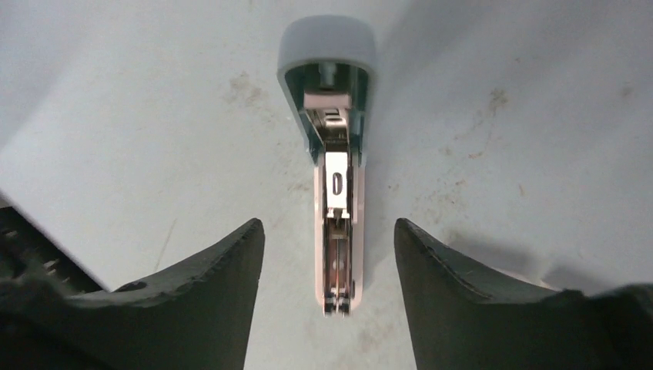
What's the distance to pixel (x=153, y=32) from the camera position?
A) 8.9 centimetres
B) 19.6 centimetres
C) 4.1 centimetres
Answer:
B) 19.6 centimetres
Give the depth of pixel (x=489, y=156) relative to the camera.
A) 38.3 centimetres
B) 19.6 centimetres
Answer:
B) 19.6 centimetres
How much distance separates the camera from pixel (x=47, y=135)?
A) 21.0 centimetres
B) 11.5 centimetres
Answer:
A) 21.0 centimetres
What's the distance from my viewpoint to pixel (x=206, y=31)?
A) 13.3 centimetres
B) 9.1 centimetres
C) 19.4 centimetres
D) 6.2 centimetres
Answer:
C) 19.4 centimetres
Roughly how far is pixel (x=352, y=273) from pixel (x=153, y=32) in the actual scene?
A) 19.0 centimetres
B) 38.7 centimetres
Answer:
A) 19.0 centimetres
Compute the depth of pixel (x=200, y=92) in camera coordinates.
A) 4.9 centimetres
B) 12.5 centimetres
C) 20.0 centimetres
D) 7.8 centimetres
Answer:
C) 20.0 centimetres
